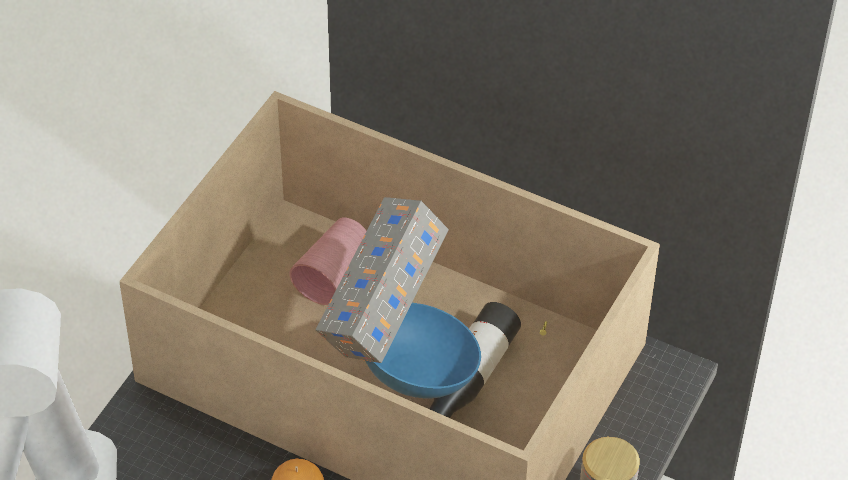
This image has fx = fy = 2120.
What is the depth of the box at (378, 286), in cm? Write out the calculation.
Physical size ≈ 22.8 cm
Edge pixels: (343, 355), (422, 203)
Size in pixels = √((422 − 343)² + (355 − 203)²) = 171 px
Distance from the camera = focal length × physical size / size in pixels = 2120 × 22.8 / 171 = 282.7 cm
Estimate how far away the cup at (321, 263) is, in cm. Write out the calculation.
Physical size ≈ 12.7 cm
Edge pixels: (304, 296), (345, 218)
Size in pixels = √((345 − 304)² + (296 − 218)²) = 88 px
Distance from the camera = focal length × physical size / size in pixels = 2120 × 12.7 / 88 = 306.0 cm
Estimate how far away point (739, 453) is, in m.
3.495
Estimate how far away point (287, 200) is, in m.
3.167
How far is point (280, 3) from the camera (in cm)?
435.4
